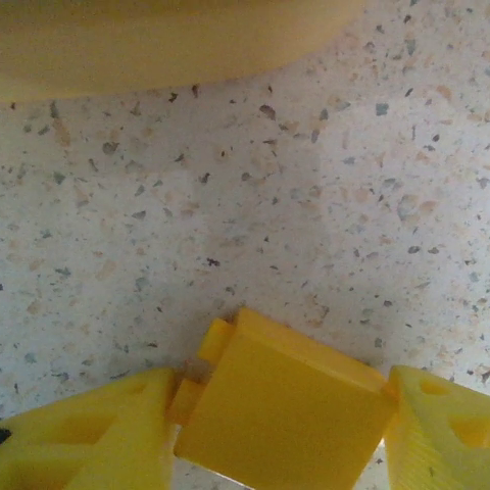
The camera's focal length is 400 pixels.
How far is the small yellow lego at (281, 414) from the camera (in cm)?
8.6
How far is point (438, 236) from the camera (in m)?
0.09
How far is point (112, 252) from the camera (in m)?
0.09
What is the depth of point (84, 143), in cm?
8.7
